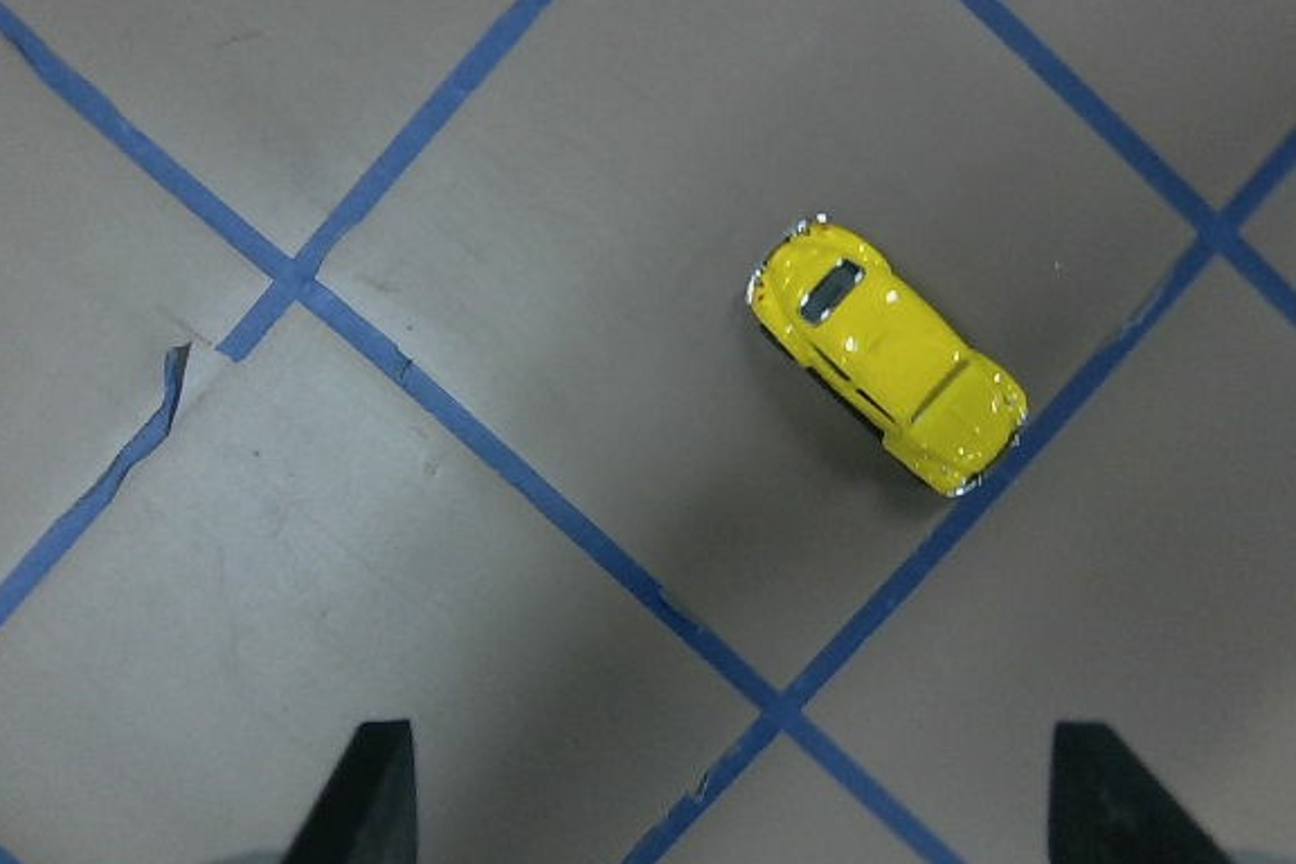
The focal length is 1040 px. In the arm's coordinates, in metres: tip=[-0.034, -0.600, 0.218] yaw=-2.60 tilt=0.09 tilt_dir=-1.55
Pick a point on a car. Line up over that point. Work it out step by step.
Car: at (829, 300)
Going straight down, the gripper lands at: (652, 506)
Gap right in the picture ≈ 0.059 m
Gap up in the picture ≈ 0.075 m
Picture right, in the arm's axes = (cos(yaw), sin(yaw)) = (cos(-2.60), sin(-2.60)) = (-0.857, -0.516)
Picture up, in the arm's axes = (-sin(yaw), cos(yaw)) = (0.516, -0.857)
Move = gap right · picture right + gap up · picture up = 0.059 · (-0.857, -0.516) + 0.075 · (0.516, -0.857) = (-0.012, -0.095) m
New position = tip + move = (-0.034, -0.600) + (-0.012, -0.095) = (-0.046, -0.695) m
Length of the move = √((-0.012)² + (-0.095)²) = 0.096 m
Lined up already (within 0.02 m)? 0.096 ≥ 0.02, so no
